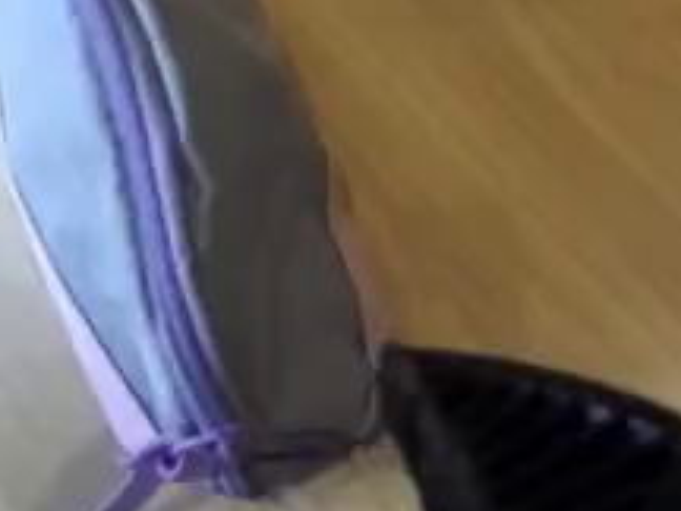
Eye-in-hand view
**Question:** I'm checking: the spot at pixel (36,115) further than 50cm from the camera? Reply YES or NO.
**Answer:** NO

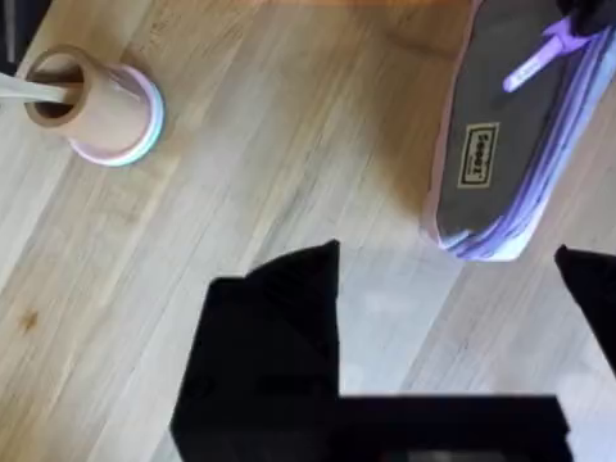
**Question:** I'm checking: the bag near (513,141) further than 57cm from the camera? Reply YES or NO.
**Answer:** NO

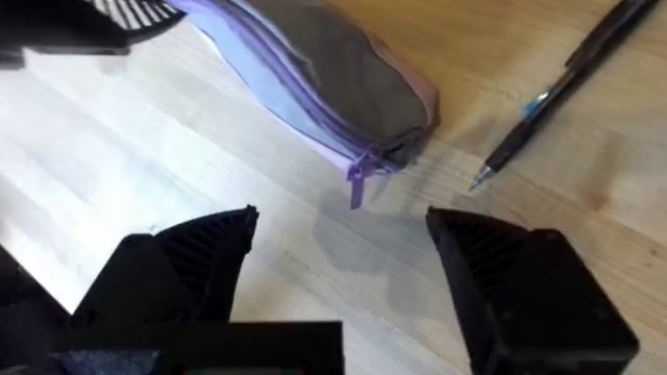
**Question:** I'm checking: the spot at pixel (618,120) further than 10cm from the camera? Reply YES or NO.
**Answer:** YES

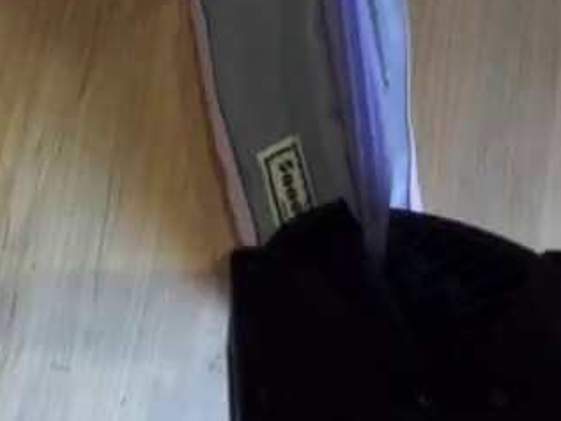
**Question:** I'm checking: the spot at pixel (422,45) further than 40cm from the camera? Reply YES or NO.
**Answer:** NO

